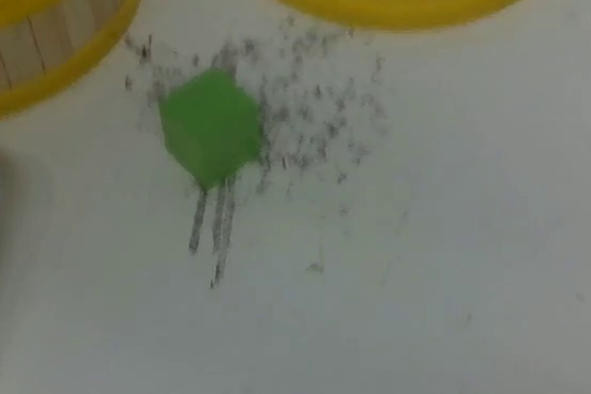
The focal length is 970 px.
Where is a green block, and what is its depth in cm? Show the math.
Position in the image: (211, 121)
Edge pixels: (171, 155), (253, 98)
Size in the image = √((253 - 171)² + (155 - 98)²) = 100 px
Physical size ≈ 4.9 cm
Depth = focal length × physical size / size in the image = 970 × 4.9 / 100 = 47.5 cm
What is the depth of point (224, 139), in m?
0.450
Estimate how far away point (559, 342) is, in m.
0.423
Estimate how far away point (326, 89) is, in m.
0.503
